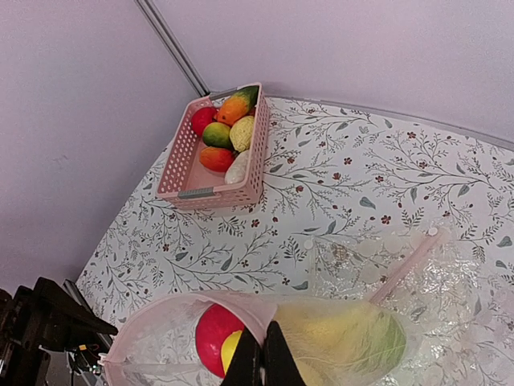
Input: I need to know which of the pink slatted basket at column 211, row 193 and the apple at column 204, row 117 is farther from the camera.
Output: Probably the apple.
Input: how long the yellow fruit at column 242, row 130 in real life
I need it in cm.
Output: It measures roughly 7.0 cm.
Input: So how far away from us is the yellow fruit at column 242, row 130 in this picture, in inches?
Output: It's about 22.0 in away.
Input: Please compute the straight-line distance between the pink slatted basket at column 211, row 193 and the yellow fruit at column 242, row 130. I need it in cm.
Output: It's about 15.8 cm.
